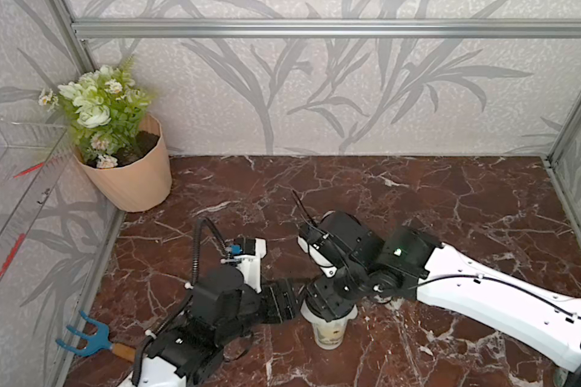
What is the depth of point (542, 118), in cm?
118.4
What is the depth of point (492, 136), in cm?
123.5
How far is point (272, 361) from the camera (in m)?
0.878
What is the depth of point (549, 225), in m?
1.090
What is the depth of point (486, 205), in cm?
113.2
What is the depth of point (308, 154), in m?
1.246
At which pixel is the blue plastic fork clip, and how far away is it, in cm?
(98, 342), 90.2 cm
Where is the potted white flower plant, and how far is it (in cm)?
(121, 145), 104.2 cm
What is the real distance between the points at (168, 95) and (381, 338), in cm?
77.0
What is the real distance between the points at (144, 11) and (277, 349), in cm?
76.5
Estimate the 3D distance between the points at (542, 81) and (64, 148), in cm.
105.5
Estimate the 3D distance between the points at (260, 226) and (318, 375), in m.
0.385
